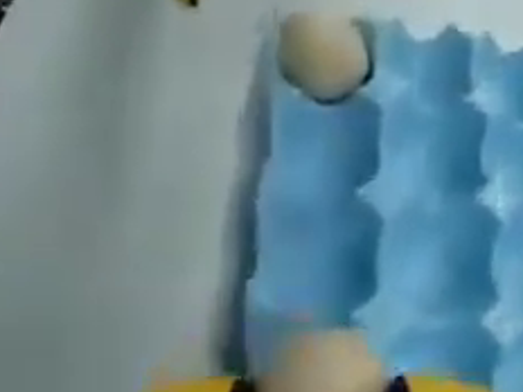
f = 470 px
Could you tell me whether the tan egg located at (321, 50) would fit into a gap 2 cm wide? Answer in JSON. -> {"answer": false}
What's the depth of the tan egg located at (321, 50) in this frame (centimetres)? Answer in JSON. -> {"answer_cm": 20}
